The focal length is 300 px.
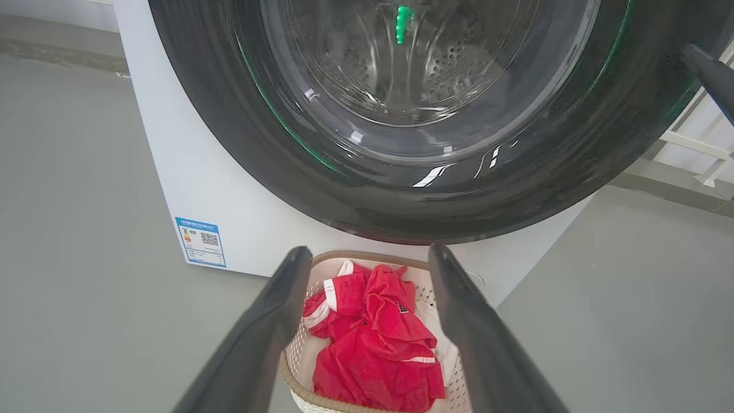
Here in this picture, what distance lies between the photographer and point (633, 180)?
128.7 centimetres

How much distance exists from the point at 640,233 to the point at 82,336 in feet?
5.06

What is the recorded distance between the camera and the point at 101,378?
355 mm

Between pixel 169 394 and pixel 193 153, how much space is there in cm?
31.8

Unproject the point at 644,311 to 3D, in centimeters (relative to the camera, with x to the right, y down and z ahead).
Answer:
(73.9, 27.7, 73.6)

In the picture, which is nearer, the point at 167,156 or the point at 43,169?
the point at 167,156

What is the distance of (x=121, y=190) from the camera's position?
577mm

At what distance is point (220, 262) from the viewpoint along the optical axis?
0.51m

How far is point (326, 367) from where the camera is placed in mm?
390

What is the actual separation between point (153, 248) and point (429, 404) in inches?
20.59

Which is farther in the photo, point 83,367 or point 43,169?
point 43,169

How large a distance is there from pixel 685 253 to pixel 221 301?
5.000 feet

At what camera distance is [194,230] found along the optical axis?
48.3 centimetres

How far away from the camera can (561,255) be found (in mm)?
820

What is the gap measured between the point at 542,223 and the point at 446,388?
0.29 meters

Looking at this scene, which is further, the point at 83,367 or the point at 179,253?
the point at 179,253

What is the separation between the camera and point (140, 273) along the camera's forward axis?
469 mm

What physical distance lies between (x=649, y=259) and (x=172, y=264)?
1.34m

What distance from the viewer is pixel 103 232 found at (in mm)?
503

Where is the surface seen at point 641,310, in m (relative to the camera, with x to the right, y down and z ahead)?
(0.727, 0.274, 0.736)

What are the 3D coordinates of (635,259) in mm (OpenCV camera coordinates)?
(865, 168, 909)
